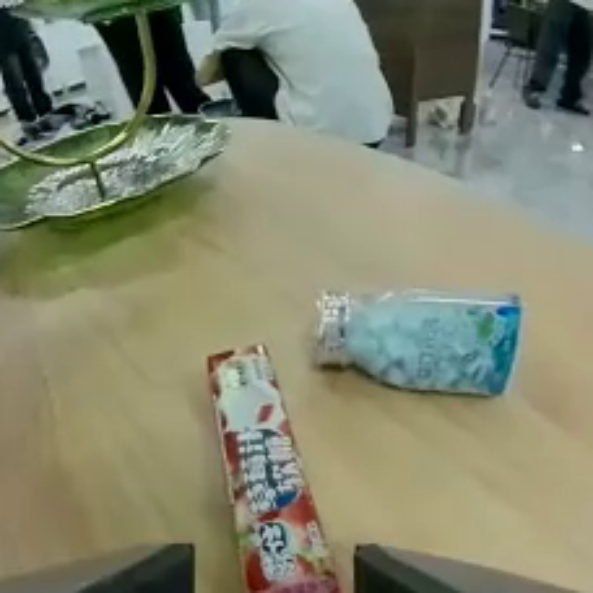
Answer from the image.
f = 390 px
Estimate the bottle seen at (x=414, y=342)'s real width, not how big it looks in the image.
3.8cm

Please estimate the real-world length of the bottle seen at (x=414, y=342), taking its longest visible dimension.
7.9cm

How much distance separates the camera from the bottle seen at (x=414, y=342)?
14.7cm

